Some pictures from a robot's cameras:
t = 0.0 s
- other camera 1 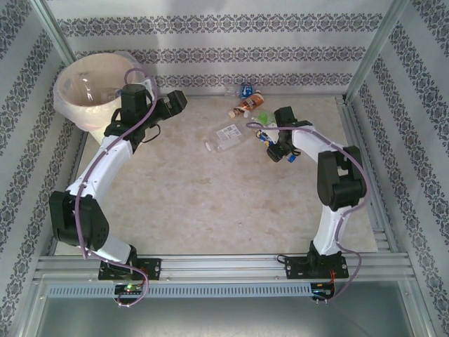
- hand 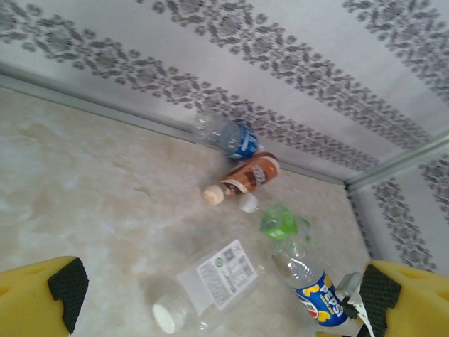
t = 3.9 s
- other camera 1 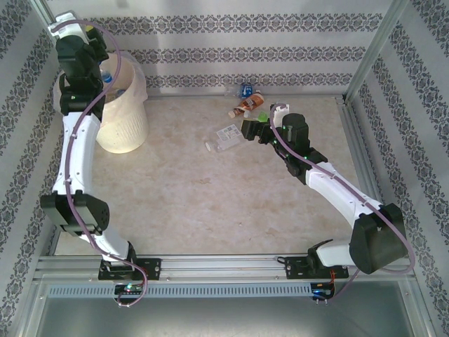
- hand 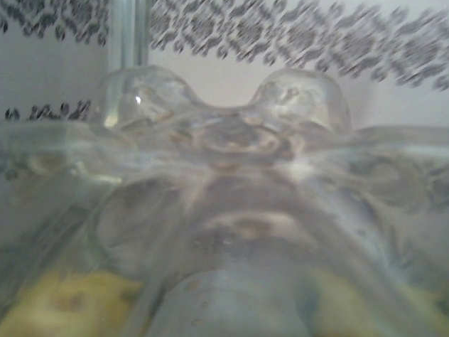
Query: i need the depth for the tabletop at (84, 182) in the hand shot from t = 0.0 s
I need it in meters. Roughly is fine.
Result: 0.36
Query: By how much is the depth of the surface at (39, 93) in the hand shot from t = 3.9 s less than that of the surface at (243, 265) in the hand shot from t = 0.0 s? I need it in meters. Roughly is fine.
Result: 0.11
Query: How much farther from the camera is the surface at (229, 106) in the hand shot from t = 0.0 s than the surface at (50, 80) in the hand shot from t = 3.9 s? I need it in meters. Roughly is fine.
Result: 0.22
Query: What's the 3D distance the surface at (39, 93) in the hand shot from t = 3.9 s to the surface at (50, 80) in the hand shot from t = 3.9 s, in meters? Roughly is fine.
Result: 0.02
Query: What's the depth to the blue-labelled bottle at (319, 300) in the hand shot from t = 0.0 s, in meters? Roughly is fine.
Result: 0.39
